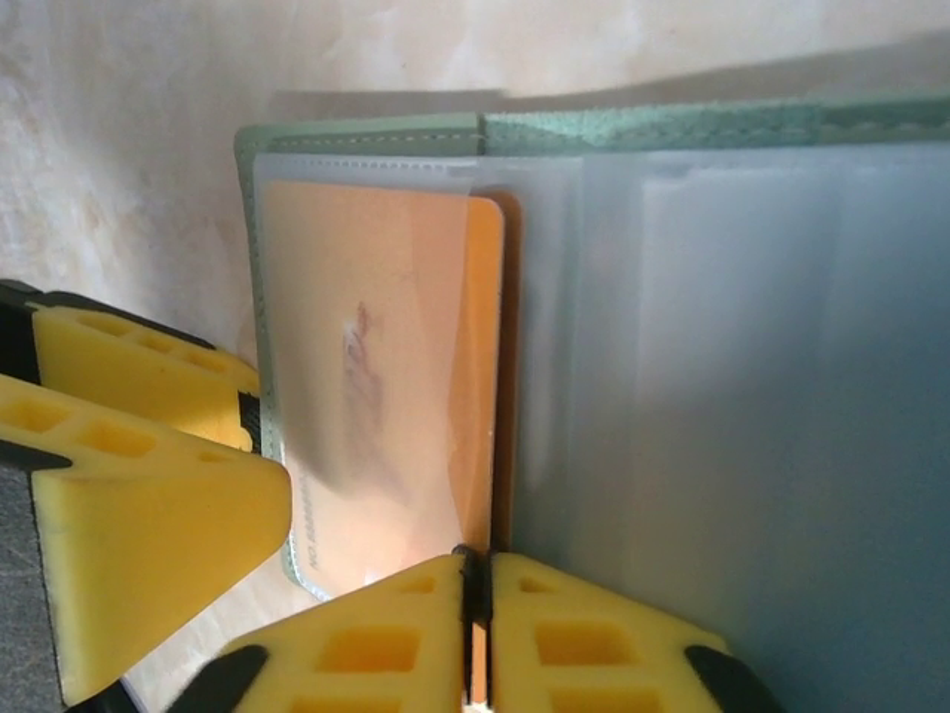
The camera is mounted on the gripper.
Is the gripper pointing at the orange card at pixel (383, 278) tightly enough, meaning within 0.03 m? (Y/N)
N.

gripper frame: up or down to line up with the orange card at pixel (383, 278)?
up

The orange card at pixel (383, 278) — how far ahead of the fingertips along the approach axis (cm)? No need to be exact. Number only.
2

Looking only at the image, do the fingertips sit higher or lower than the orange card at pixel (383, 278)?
Lower.

